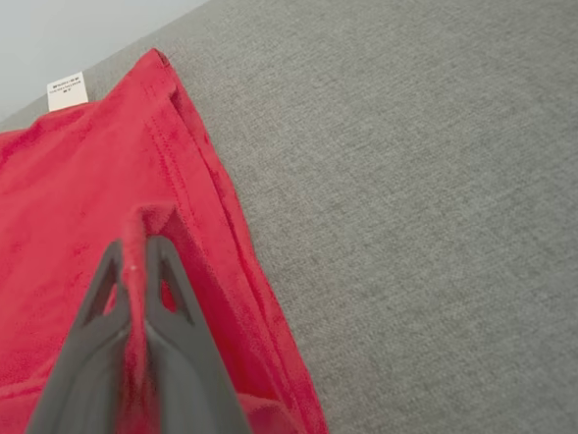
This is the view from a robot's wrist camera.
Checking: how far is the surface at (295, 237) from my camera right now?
17.8 centimetres

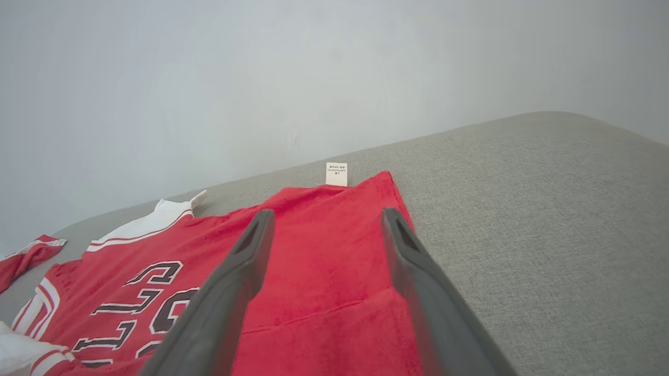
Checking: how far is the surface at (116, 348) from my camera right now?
21.0 centimetres

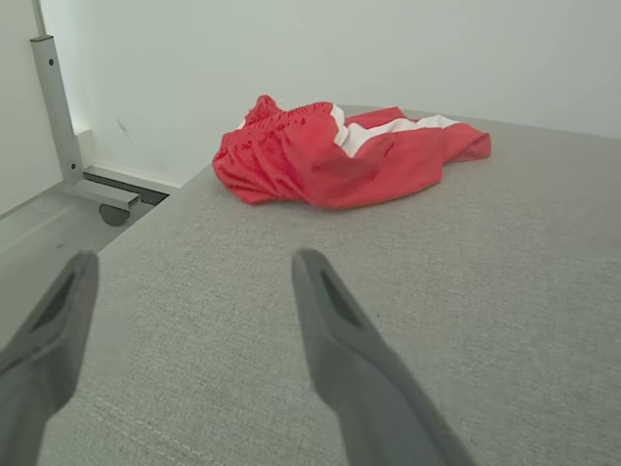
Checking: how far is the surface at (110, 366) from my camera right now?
25.6 centimetres

